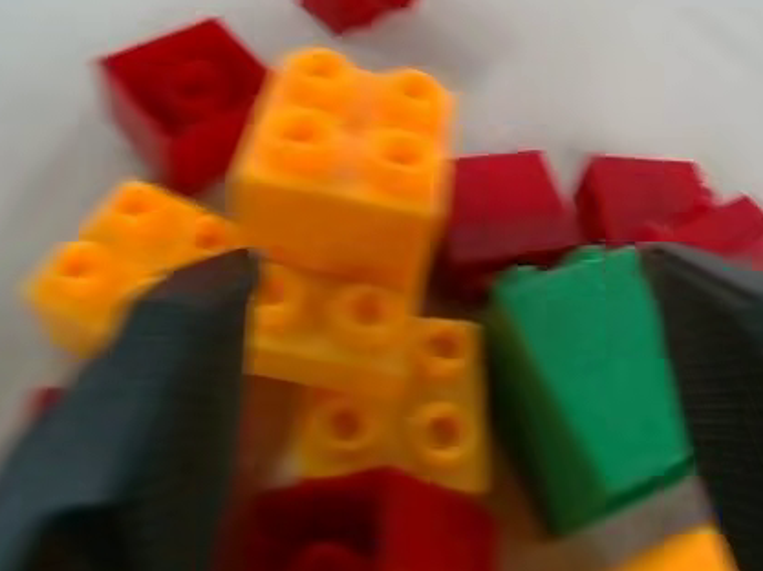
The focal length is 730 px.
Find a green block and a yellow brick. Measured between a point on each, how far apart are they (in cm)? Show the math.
Green block: pixel (586, 412), depth: about 11.9 cm
Yellow brick: pixel (339, 180), depth: about 11.1 cm
Difference in the image plane: about 5.5 cm
Depth difference = 11.9 - 11.1 = 0.8 cm
Straight-line distance = sqrt(difference in the image plane^2 + depth difference^2) = sqrt(5.5^2 + 0.8^2) = 5.6 cm
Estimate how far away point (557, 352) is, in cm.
12.5
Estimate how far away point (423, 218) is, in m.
0.111
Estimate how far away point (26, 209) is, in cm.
15.6
